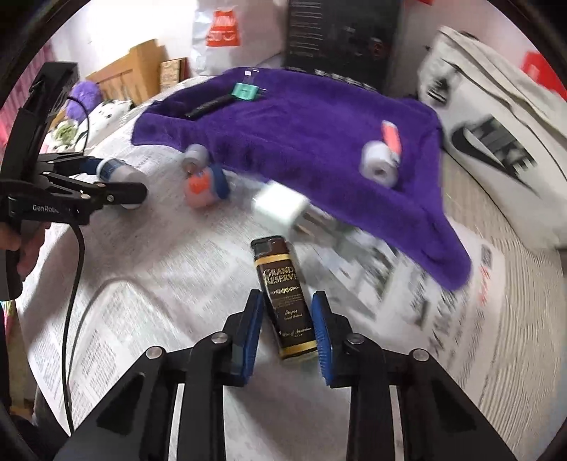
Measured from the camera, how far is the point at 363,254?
14.9cm

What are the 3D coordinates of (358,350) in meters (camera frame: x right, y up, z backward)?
(0.026, -0.040, -0.070)

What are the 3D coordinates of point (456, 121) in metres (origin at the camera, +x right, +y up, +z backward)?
(0.219, 0.156, -0.187)

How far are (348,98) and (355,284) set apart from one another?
0.859 ft

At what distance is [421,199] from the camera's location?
137 mm

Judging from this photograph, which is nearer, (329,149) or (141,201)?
(141,201)

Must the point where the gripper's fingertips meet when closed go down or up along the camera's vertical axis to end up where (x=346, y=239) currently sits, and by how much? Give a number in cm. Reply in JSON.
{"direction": "up", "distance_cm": 3.8}

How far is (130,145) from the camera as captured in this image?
22.7 centimetres

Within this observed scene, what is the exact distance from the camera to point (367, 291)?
0.440 ft

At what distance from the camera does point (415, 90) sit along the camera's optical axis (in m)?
0.317

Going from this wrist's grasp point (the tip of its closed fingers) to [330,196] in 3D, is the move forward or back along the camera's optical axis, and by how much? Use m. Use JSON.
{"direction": "forward", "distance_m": 0.023}

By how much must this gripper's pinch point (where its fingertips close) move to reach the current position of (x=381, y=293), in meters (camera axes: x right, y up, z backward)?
(0.061, 0.002, -0.004)

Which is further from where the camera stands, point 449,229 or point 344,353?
point 449,229

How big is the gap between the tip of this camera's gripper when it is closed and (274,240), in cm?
4.0

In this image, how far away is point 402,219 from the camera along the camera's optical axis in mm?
130

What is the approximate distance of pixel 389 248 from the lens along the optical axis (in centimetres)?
15.1

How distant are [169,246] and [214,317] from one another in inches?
2.60

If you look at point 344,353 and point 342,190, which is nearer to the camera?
point 344,353

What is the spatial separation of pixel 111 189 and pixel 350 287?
0.628 feet

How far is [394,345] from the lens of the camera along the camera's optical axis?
0.114 meters

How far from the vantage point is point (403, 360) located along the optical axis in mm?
67

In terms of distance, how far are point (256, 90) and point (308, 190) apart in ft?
0.704

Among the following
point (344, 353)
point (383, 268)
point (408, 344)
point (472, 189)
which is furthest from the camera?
point (472, 189)

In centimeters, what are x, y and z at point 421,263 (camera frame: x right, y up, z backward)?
(9.8, -1.6, -13.8)

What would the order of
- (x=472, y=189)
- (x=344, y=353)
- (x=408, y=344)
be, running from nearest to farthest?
(x=344, y=353) < (x=408, y=344) < (x=472, y=189)

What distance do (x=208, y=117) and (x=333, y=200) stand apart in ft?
0.696

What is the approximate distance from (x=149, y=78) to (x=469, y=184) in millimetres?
1046
